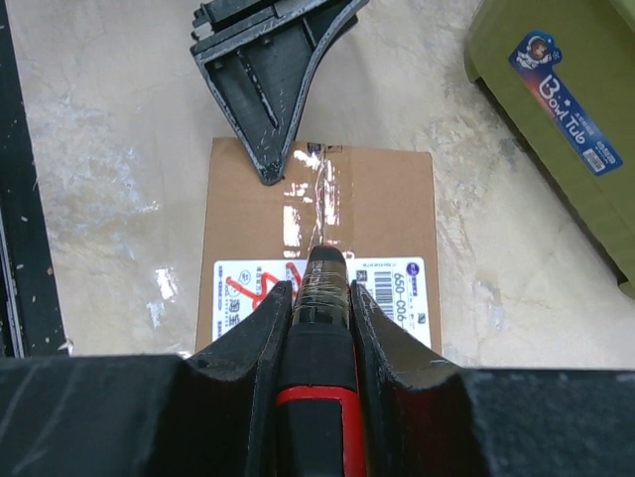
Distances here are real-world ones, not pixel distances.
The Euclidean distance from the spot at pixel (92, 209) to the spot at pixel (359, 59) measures 280 mm.
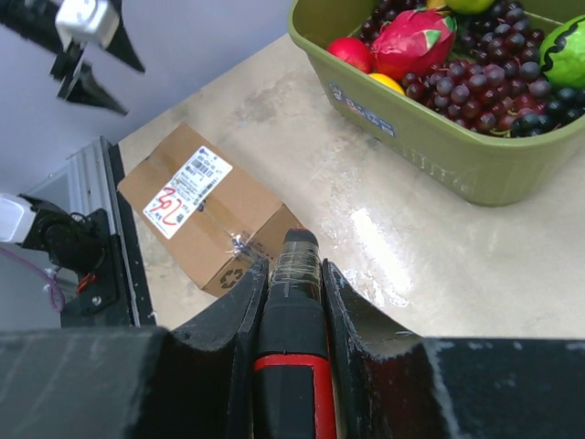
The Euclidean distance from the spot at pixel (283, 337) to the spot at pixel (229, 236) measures 362 mm.
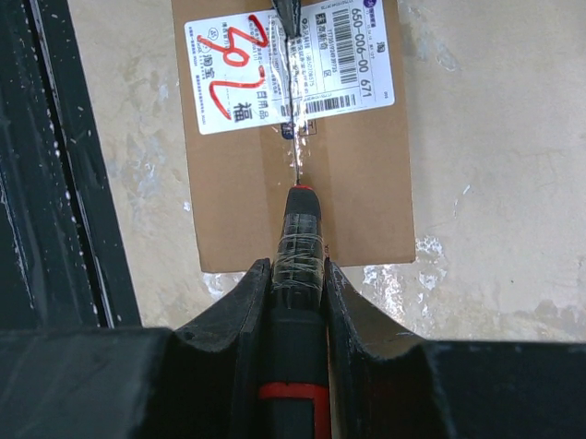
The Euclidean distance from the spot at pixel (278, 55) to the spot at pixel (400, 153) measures 102 mm.
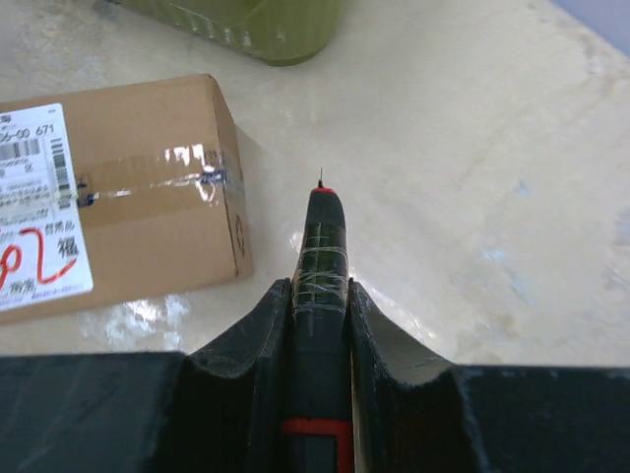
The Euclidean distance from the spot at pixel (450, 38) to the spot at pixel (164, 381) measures 427 mm.
